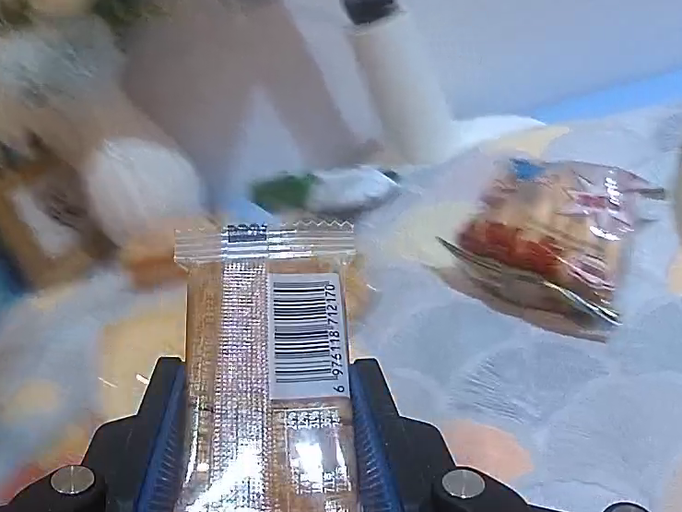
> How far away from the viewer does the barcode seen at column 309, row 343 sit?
11.9 cm
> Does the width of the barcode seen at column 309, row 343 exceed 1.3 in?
No
